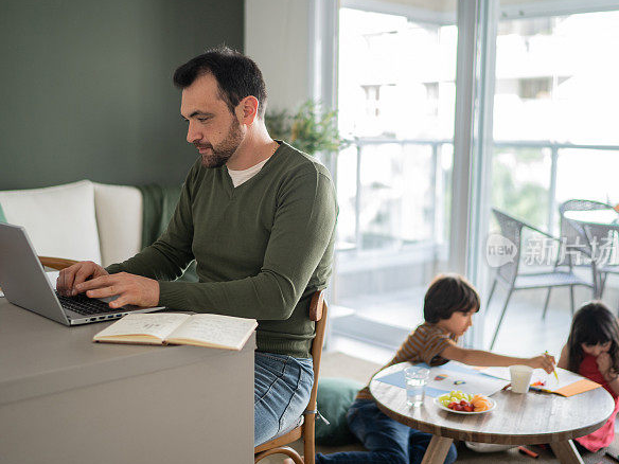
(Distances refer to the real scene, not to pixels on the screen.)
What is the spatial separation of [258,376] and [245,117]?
69 cm

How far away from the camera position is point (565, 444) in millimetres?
2303

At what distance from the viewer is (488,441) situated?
2.01m

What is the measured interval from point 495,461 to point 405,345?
54 cm

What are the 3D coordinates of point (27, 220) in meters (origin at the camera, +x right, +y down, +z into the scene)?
(-1.33, -0.05, 3.43)

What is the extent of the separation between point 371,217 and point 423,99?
78 centimetres

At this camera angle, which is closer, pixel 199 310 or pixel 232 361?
pixel 232 361

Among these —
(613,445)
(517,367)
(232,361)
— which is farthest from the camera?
(613,445)

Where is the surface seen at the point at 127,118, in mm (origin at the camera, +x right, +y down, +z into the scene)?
(-1023, -641, 4110)

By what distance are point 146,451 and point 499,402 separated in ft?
4.60

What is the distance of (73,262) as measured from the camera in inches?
86.7

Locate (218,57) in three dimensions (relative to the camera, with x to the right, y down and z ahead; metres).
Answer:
(-0.24, -0.46, 1.92)

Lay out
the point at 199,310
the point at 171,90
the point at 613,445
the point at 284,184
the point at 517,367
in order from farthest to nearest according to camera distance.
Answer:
the point at 171,90
the point at 613,445
the point at 517,367
the point at 284,184
the point at 199,310

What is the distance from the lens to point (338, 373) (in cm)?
368

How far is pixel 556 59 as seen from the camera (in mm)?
3385

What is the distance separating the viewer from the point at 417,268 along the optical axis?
13.5 feet

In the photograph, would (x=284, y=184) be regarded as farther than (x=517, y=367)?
No

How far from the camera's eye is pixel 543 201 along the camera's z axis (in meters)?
3.49

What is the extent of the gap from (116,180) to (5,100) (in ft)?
2.41

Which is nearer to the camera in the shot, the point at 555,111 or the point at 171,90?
the point at 555,111

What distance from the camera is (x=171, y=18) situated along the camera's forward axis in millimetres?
4242

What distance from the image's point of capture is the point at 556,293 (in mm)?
3493

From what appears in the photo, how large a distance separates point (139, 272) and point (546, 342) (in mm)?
2261
